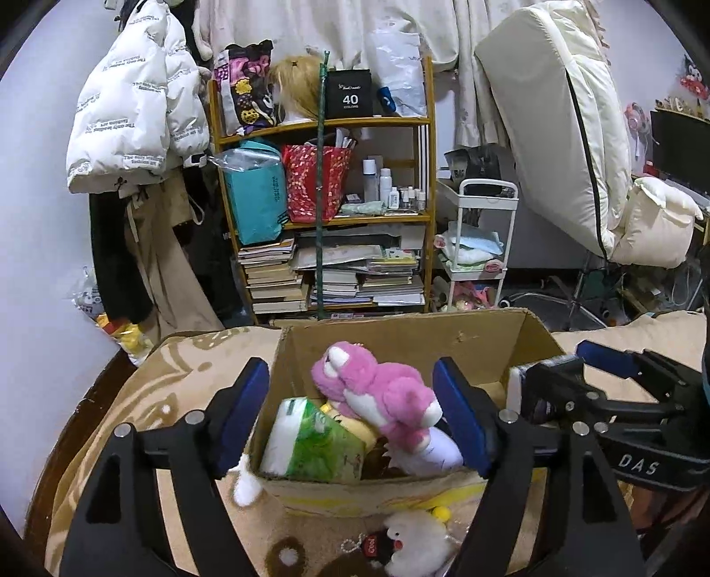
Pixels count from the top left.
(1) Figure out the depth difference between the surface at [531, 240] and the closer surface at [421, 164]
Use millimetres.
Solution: ~200 millimetres
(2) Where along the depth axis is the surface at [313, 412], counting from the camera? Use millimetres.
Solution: ~152 millimetres
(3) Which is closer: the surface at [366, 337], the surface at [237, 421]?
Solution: the surface at [237, 421]
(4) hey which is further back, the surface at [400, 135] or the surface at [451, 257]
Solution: the surface at [400, 135]
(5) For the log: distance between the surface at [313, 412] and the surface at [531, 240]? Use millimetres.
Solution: ~1416 millimetres
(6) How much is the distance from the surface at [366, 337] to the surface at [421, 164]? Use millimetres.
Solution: ~927 millimetres
